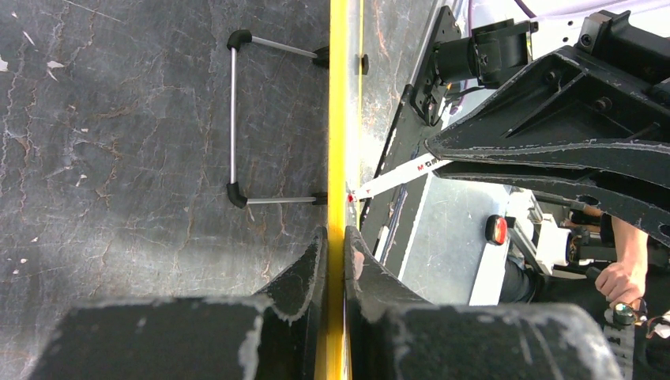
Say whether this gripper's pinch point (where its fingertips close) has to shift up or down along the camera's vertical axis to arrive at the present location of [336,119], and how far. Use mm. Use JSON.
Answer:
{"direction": "up", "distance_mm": 44}

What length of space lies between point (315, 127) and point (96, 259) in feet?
0.766

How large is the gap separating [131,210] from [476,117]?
245mm

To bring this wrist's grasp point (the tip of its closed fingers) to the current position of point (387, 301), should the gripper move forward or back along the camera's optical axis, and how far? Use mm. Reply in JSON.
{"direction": "back", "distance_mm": 74}

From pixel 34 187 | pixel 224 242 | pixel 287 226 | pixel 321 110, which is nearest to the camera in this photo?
pixel 34 187

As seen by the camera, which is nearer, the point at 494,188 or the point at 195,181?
the point at 195,181

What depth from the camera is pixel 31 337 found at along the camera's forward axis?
21.6cm

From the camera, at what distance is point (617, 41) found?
0.159 metres

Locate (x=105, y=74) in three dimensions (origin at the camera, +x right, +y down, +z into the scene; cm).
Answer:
(-16.4, -8.2, 23.6)

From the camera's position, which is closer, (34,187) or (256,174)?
(34,187)

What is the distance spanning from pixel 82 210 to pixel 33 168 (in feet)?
0.123

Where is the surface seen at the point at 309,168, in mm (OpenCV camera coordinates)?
(-34, -25, 375)

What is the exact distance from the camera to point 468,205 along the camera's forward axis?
690 mm

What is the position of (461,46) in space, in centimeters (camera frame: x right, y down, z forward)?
(18.0, -21.5, 50.4)

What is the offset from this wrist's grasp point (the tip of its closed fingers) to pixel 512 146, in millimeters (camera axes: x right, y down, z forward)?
(87, -40, 18)

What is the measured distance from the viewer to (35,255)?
0.704ft

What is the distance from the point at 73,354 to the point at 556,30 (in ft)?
1.761

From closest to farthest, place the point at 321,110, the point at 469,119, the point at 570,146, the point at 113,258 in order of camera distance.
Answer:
the point at 570,146 < the point at 469,119 < the point at 113,258 < the point at 321,110

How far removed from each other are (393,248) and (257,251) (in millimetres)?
232

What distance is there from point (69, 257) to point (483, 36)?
50.5 cm

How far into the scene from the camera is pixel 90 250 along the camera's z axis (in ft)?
0.771

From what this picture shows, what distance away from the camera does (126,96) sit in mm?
246

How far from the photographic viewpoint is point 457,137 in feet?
0.588

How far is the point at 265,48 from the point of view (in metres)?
0.327

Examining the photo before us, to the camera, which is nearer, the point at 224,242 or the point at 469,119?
the point at 469,119

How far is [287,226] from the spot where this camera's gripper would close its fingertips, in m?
0.217

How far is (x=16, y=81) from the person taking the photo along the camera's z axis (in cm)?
20.4
